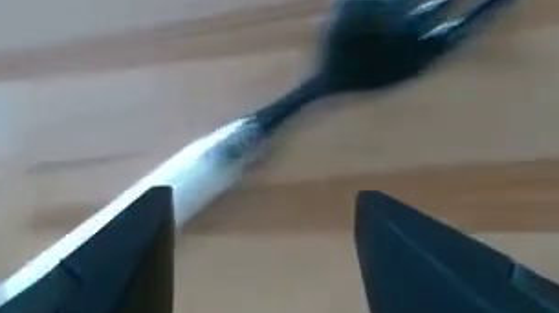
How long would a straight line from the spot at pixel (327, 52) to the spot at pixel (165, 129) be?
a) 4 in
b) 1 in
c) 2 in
c)
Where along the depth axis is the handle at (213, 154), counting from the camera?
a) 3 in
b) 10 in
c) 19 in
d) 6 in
d)
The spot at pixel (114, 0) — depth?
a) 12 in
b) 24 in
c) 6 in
c)
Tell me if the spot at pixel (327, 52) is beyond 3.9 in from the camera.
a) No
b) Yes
b)
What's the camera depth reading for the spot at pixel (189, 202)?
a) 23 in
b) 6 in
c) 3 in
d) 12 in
b)
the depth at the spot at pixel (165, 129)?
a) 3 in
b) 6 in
b)
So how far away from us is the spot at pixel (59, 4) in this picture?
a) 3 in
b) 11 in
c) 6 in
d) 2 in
c)
